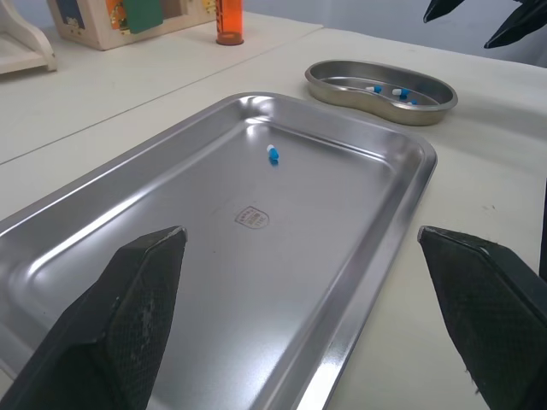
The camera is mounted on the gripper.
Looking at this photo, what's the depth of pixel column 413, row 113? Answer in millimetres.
348 millimetres.
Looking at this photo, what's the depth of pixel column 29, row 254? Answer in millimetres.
205 millimetres.
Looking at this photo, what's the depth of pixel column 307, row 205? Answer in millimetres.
255 millimetres.
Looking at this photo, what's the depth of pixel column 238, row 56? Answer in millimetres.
537 millimetres.
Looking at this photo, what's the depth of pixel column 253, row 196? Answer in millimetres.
262 millimetres.
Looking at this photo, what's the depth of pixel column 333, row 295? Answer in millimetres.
195 millimetres.
